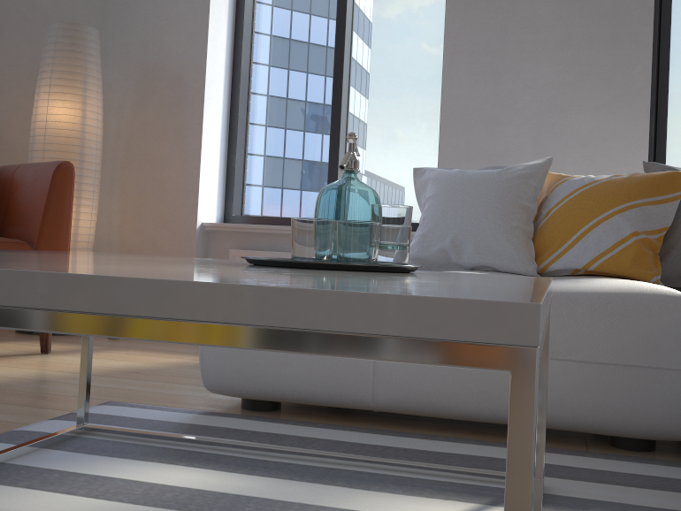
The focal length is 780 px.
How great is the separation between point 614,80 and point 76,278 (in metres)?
3.49

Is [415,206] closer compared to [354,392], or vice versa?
[354,392]

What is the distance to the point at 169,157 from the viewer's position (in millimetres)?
4324

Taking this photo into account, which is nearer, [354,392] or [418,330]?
[418,330]

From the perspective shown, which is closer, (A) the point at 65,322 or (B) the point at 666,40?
(A) the point at 65,322

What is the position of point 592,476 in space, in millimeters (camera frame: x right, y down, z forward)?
(552, 485, 1721)

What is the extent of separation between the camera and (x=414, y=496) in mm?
1524

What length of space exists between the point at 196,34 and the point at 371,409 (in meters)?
2.82

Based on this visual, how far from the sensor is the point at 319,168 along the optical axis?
458 centimetres

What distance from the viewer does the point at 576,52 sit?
147 inches

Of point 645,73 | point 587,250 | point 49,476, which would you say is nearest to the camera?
point 49,476

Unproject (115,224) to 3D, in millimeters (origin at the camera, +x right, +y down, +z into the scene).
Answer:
(-1252, -176, 4408)

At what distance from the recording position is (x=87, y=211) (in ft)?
13.0

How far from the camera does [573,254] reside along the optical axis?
2.54 m

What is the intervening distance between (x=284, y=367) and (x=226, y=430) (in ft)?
0.85

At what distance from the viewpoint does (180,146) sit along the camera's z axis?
4.31 meters

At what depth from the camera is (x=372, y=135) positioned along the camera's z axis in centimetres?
449

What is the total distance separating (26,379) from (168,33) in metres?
2.36

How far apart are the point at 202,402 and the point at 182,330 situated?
1.81 meters

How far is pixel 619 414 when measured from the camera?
1.95 m

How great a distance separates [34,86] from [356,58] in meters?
1.78

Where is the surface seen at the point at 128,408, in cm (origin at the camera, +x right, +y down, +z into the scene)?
(-59, 42, 222)

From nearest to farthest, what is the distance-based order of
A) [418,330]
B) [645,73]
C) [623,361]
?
[418,330], [623,361], [645,73]
